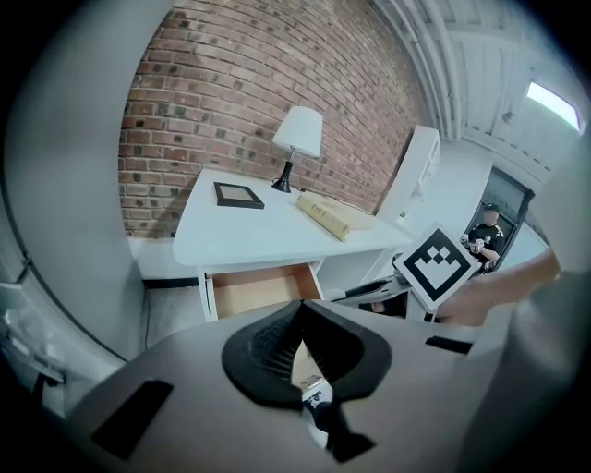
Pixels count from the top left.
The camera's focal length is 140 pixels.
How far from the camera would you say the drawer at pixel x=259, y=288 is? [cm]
41 cm.
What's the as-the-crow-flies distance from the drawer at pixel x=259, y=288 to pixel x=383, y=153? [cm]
154 cm.
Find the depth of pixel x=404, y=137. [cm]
116 cm.
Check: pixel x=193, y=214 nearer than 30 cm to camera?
Yes.
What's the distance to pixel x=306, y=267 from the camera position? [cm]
44 cm.
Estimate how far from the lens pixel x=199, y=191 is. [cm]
30 cm.
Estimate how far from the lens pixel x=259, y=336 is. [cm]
6 cm.
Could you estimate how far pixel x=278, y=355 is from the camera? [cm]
7 cm.
